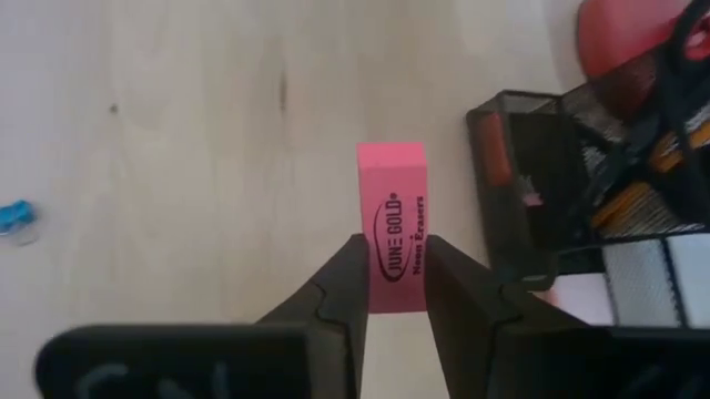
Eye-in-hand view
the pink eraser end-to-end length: 0.050 m
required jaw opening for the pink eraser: 0.018 m
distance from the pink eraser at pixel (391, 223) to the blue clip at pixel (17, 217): 0.167 m
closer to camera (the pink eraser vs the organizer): the pink eraser
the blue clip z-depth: 0.156 m
